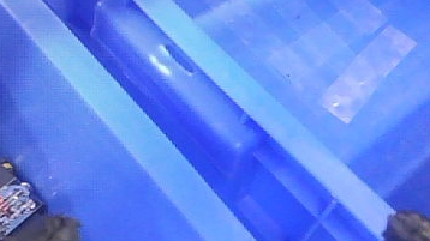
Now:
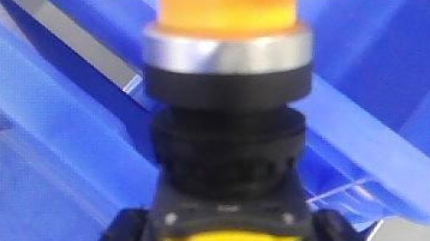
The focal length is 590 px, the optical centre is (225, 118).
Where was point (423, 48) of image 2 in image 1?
hidden
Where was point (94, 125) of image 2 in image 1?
[185, 167]
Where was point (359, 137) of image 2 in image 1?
[377, 217]
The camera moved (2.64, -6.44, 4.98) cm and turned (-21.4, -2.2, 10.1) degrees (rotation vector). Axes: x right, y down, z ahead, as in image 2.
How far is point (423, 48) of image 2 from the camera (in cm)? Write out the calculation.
Match in image 1: hidden, so can't triangulate
Depth: about 36.3 cm
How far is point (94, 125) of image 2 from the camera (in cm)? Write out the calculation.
Match in image 1: (185, 167)
Lens distortion: small
Without the rotation = (185, 167) rotated by (21.4, 2.2, -10.1) degrees = (196, -53)
Shift in y = -53 - 125 = -178 px
Pixels from centre = -53 - 118 = -171 px
Depth = (focal length * move down - pixels from centre * move ahead) / shift = (590 * (-6.44) - (-171) * 4.98) / (-178) = (-3799.6 - (-851.58)) / (-178) = -2948.02 / (-178) = 16.6 cm
